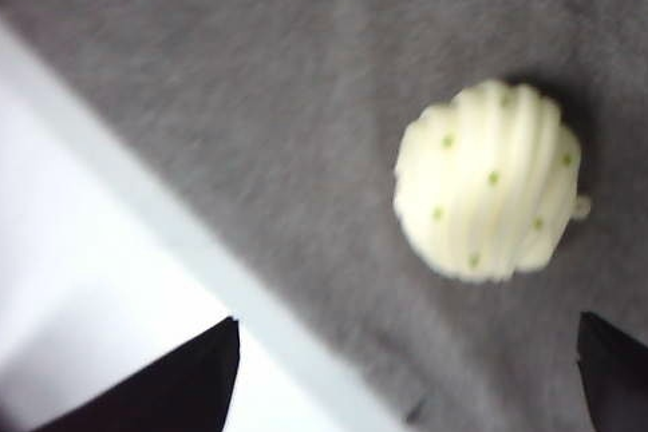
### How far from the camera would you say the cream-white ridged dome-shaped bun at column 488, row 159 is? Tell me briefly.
Depth: 169mm.

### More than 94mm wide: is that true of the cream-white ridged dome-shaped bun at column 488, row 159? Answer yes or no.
No

